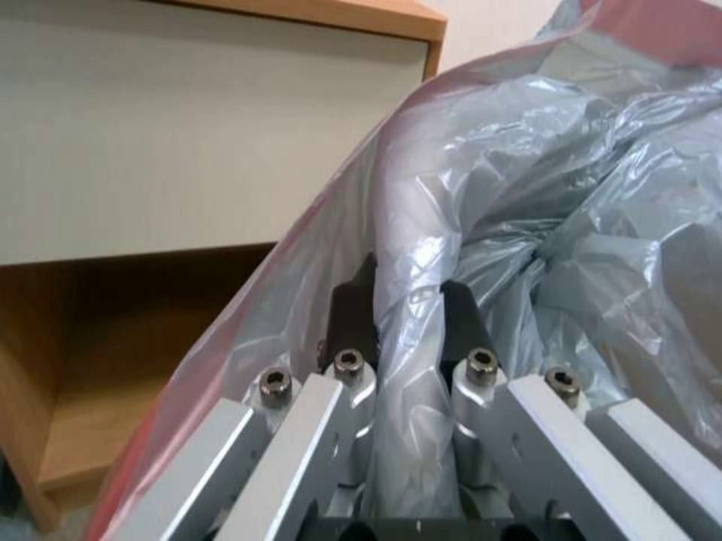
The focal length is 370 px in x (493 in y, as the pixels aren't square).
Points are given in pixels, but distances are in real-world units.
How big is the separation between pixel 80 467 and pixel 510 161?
48.3 cm

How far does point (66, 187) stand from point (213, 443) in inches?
10.42

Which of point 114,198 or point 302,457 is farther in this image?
point 114,198

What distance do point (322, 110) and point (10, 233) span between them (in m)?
0.235

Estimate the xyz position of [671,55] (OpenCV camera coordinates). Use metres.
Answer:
(0.122, -0.064, 0.143)

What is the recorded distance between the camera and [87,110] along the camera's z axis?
9.40 inches

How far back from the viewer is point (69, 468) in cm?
38.8

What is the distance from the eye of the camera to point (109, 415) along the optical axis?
433 millimetres

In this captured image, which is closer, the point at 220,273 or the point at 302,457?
the point at 302,457

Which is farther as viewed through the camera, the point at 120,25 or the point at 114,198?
the point at 114,198

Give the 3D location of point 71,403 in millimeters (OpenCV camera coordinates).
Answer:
(-350, 121, 433)

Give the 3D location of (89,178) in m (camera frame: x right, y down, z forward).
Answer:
(-0.196, -0.049, 0.259)

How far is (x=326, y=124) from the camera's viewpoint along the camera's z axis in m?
0.307

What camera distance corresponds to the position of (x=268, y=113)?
0.285 metres

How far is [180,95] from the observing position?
25.6 cm

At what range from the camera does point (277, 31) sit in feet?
0.847

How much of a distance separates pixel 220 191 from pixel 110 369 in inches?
12.22

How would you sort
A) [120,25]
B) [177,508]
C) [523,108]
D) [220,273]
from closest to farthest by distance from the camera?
[177,508]
[523,108]
[120,25]
[220,273]

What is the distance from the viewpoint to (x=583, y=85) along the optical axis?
0.137m

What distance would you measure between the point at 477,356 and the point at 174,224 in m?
0.279

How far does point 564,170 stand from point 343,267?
8.8 centimetres

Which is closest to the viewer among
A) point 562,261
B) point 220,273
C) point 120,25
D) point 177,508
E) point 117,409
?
point 177,508

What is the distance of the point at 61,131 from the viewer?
0.239 meters
